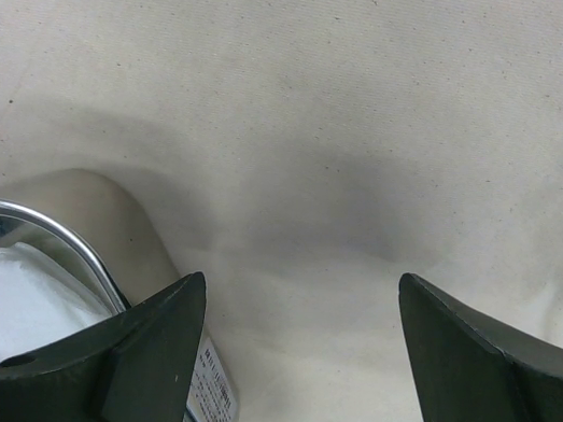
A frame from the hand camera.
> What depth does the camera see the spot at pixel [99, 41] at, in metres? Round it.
0.14 metres.
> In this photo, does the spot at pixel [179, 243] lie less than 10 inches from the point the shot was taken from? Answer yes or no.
Yes.
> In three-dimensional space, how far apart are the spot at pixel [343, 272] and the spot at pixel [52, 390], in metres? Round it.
0.12 metres.
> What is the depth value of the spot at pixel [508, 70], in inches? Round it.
5 inches.
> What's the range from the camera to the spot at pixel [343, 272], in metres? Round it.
0.17 metres.
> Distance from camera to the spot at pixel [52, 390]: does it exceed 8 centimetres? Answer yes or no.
No.
